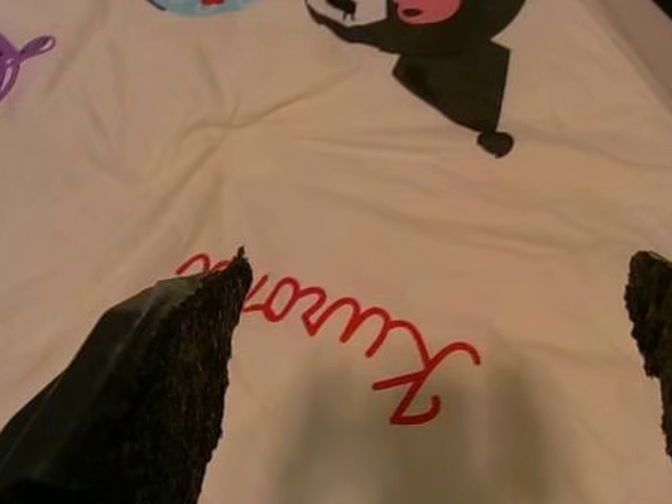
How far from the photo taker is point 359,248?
0.276m

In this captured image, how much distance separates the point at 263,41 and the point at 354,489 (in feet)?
0.788

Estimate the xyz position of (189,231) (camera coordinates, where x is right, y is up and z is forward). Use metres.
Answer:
(-0.069, 0.010, 0.293)

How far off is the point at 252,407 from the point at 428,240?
0.104 metres

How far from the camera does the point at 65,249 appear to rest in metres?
0.294

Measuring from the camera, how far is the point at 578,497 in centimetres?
22.8

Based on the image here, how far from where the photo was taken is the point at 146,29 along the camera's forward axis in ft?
1.156

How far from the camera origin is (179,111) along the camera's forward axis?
1.068 feet

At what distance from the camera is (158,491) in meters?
0.074

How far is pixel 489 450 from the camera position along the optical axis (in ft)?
0.768

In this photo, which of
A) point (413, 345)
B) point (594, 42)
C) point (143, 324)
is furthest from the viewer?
point (594, 42)

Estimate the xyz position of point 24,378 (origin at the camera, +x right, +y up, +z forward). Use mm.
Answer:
(-132, -54, 267)

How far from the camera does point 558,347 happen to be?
24.6 cm

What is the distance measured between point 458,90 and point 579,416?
0.550ft

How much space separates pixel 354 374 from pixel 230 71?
0.184 metres

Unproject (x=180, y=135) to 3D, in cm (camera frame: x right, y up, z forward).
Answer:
(-8.0, 6.1, 31.9)

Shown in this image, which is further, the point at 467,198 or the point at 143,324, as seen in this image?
the point at 467,198

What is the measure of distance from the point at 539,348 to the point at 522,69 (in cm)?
14.8

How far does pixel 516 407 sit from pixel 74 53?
0.301 m

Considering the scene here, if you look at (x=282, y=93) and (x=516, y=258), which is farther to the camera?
(x=282, y=93)

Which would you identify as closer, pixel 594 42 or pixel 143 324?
pixel 143 324

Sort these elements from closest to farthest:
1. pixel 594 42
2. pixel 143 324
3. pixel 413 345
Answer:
pixel 143 324, pixel 413 345, pixel 594 42

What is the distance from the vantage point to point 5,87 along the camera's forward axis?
1.112 feet
